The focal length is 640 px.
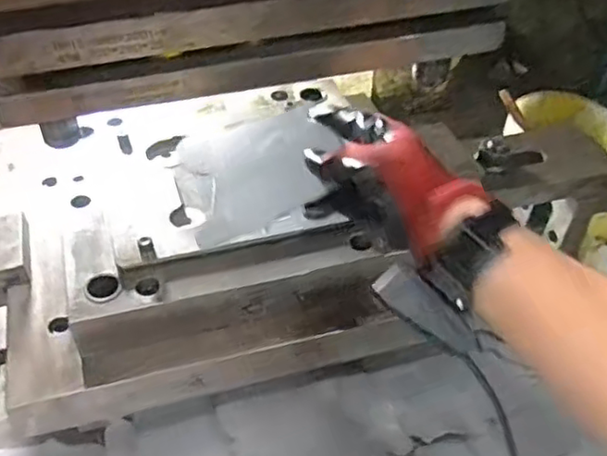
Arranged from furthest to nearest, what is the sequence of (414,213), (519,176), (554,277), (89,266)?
(519,176)
(89,266)
(414,213)
(554,277)

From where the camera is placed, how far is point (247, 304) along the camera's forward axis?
0.540 metres

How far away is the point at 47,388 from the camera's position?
0.491m

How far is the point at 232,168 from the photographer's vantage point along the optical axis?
544mm

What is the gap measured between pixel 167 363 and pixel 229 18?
0.970 feet

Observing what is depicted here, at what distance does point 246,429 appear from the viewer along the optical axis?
56.2 centimetres

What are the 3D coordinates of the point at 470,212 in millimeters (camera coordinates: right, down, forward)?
(107, -10, 423)

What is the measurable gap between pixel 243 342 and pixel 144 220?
14.0 centimetres

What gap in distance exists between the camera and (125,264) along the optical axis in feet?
1.708

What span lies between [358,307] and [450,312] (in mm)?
130

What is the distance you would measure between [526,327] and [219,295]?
0.244 metres

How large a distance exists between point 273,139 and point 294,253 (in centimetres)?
10.0

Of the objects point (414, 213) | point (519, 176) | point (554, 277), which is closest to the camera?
point (554, 277)

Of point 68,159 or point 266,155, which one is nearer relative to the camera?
point 266,155

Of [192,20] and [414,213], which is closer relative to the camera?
[192,20]

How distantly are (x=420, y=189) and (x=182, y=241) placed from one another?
0.711 feet

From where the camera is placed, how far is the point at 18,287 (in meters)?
0.562

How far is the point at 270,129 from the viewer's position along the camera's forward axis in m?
0.557

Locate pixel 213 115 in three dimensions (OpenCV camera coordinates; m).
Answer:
(-0.099, -0.123, 0.686)

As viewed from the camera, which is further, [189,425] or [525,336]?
[189,425]

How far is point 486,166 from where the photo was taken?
708mm

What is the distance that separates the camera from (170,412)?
2.035 ft

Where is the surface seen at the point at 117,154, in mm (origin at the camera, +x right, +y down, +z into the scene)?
(-188, -74, 629)
